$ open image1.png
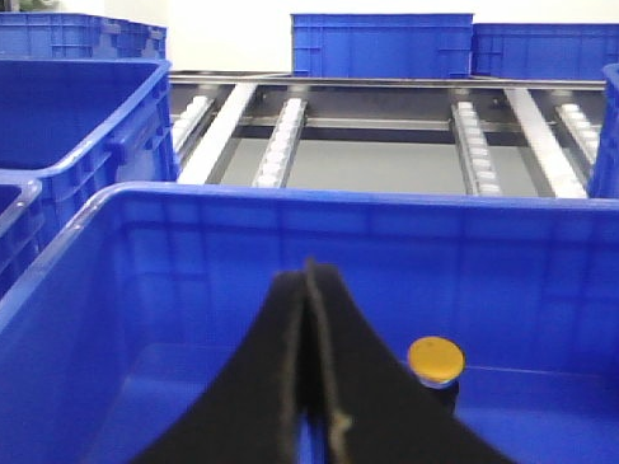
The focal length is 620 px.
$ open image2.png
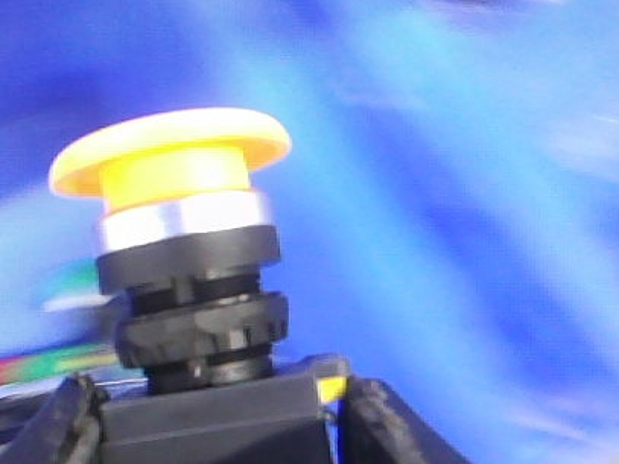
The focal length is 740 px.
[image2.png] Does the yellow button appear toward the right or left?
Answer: left
